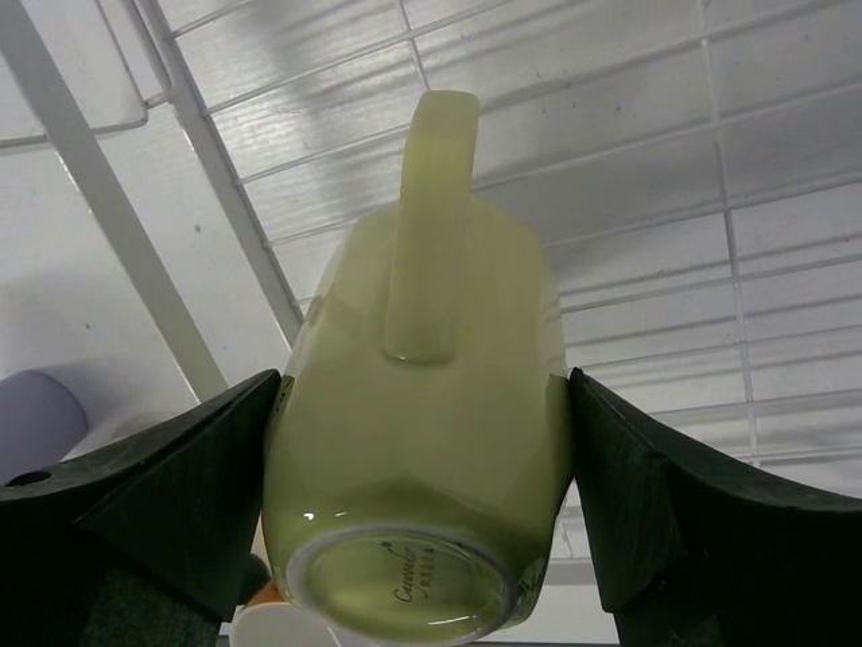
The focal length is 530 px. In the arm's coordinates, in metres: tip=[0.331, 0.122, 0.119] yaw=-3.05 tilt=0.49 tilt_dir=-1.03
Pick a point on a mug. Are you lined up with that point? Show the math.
Mug: at (418, 468)
Spot straight below the gripper: (422, 386)
Error right in the image ≈ 0.012 m
Error up in the image ≈ 0.010 m (measured parallel to the ground, though from here the point appears below the landing spot)
Image right, in the arm's axes = (cos(yaw), sin(yaw)) = (cos(-3.05), sin(-3.05)) = (-0.996, -0.091)
Image up, in the arm's axes = (-sin(yaw), cos(yaw)) = (0.091, -0.996)
Move = error right × image right + error up × image up = 0.012 × (-0.996, -0.091) + 0.010 × (0.091, -0.996) = (-0.011, -0.011) m
Target = tip + move = (0.331, 0.122) + (-0.011, -0.011) = (0.320, 0.111) m
Length of the move = √((-0.011)² + (-0.011)²) = 0.016 m
Lined up (within 0.02 m)? 0.016 < 0.02, so yes
